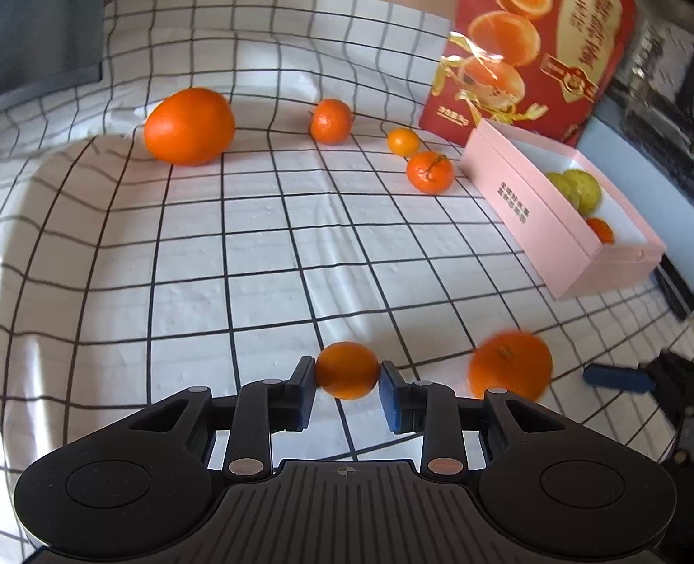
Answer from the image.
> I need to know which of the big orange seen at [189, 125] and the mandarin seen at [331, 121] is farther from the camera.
mandarin
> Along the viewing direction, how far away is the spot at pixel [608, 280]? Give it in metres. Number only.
0.256
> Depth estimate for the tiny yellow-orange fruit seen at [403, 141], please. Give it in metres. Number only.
0.331
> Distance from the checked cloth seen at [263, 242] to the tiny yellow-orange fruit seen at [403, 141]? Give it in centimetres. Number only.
19.7
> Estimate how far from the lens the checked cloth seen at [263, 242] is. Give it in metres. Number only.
0.226
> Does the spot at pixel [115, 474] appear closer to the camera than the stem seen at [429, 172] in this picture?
yep
